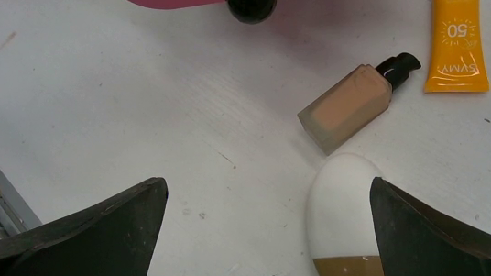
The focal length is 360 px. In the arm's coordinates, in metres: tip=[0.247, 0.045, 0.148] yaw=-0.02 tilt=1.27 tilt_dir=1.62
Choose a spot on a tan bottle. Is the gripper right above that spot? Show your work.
Tan bottle: pixel (348, 106)
Where the gripper would land: (310, 230)
Gap right in the image: about 0.032 m
Gap up in the image: about 0.088 m
Image right, in the arm's axes = (cos(yaw), sin(yaw)) = (cos(-0.02), sin(-0.02)) = (1.000, -0.020)
Image up, in the arm's axes = (-sin(yaw), cos(yaw)) = (0.020, 1.000)
Move = gap right * image right + gap up * image up = 0.032 * (1.000, -0.020) + 0.088 * (0.020, 1.000) = (0.034, 0.087) m
Target = tip + move = (0.247, 0.045) + (0.034, 0.087) = (0.281, 0.132) m
Length of the move = sqrt(0.034^2 + 0.087^2) = 0.093 m
Lined up (within 0.02 m)? 0.093 >= 0.02, so no
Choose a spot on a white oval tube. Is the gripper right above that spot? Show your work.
White oval tube: pixel (342, 216)
Where the gripper would land: (310, 230)
Gap right in the image: about 0.023 m
Gap up in the image: about 0.008 m
Image right, in the arm's axes = (cos(yaw), sin(yaw)) = (cos(-0.02), sin(-0.02)) = (1.000, -0.020)
Image up, in the arm's axes = (-sin(yaw), cos(yaw)) = (0.020, 1.000)
Move = gap right * image right + gap up * image up = 0.023 * (1.000, -0.020) + 0.008 * (0.020, 1.000) = (0.023, 0.008) m
Target = tip + move = (0.247, 0.045) + (0.023, 0.008) = (0.270, 0.053) m
Length of the move = sqrt(0.023^2 + 0.008^2) = 0.024 m
Lined up (within 0.02 m)? 0.024 >= 0.02, so no
